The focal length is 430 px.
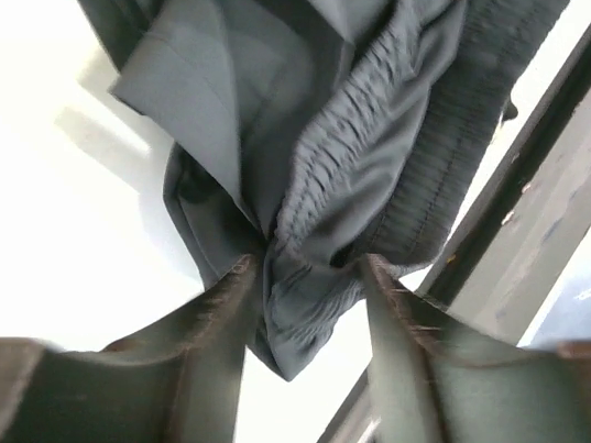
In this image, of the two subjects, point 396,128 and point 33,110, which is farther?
point 396,128

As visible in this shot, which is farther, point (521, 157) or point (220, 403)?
point (521, 157)

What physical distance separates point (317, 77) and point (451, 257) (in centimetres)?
20.5

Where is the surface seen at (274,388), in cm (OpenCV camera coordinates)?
(-1.1, 9.3, 24.0)

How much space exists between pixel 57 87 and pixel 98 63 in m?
0.02

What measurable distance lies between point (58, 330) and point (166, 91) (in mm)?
109

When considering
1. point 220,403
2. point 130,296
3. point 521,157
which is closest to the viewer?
point 220,403

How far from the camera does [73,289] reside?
0.17m

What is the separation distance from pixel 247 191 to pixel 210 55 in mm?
52

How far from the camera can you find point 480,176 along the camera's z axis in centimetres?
28.0

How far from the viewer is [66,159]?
158 mm

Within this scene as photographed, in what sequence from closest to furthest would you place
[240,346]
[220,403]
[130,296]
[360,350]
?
1. [220,403]
2. [240,346]
3. [130,296]
4. [360,350]

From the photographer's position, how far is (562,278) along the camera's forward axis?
38.0 cm

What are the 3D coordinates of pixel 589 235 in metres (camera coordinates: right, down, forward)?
(0.272, 0.013, 0.383)

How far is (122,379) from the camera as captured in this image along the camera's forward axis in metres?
0.05

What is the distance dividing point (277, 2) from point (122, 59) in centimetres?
6.0

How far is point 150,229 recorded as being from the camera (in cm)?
18.0

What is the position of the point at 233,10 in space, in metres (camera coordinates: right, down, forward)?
(-0.022, -0.076, 0.154)

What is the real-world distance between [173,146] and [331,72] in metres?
0.07

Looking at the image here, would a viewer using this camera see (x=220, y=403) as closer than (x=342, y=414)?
Yes

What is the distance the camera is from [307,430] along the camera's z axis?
10.38 inches

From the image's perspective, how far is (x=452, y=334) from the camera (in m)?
0.08

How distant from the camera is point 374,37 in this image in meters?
0.17
